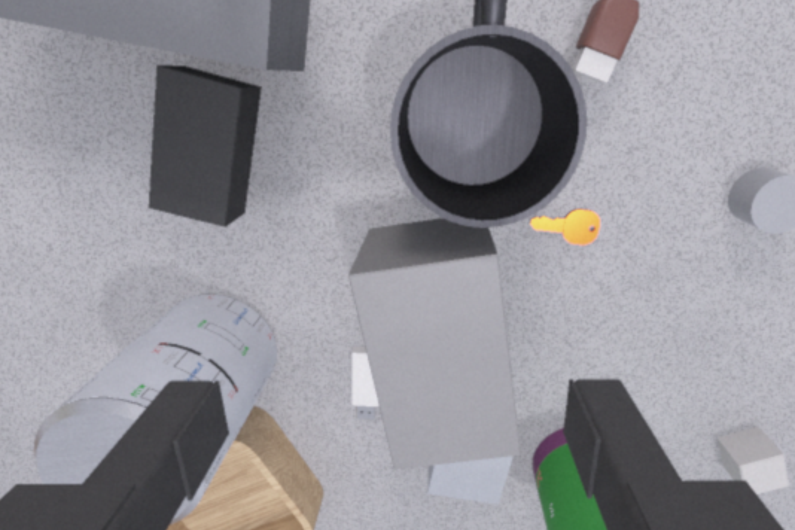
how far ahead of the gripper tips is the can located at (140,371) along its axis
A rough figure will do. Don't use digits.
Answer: seventy-eight millimetres
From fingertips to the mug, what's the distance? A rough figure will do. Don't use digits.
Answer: one hundred seventy-six millimetres
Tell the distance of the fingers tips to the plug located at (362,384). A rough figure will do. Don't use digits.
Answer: one hundred ninety millimetres
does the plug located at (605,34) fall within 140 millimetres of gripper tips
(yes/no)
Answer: no
